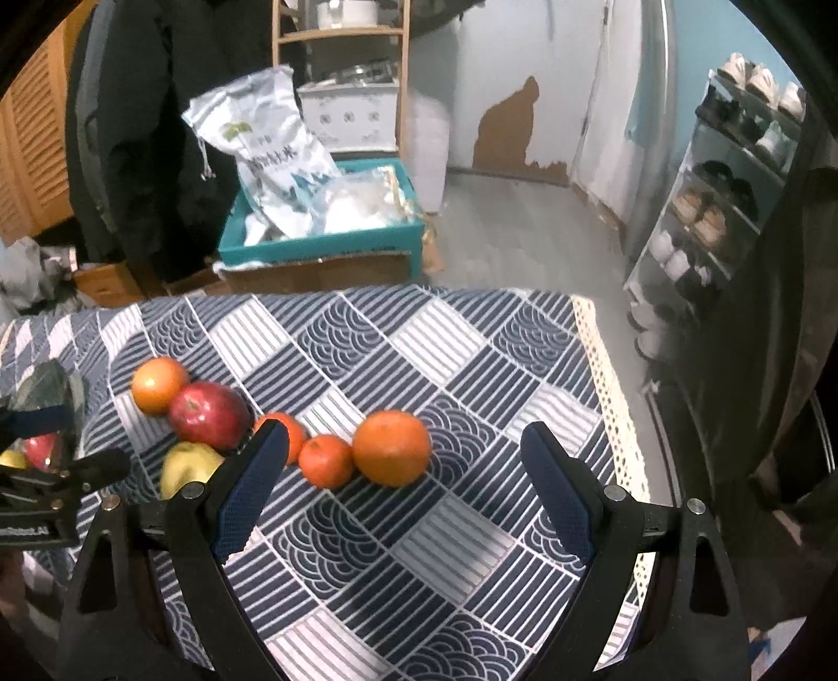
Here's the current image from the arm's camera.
> If the arm is centered on the red apple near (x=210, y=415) and needs to be centered on the orange near (x=391, y=445), does it move right or left in the camera view?
A: right
B: left
A
> Counting the orange near (x=391, y=445) and the red apple, how many lie further right in the image than the red apple: one or none?
A: none
B: one
B
